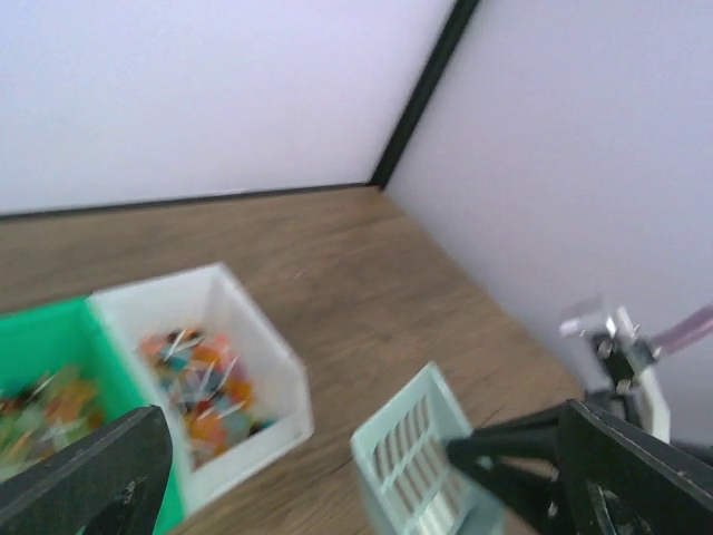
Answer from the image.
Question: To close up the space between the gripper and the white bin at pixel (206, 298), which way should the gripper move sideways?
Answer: left

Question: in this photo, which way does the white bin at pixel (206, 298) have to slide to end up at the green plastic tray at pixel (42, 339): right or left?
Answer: left

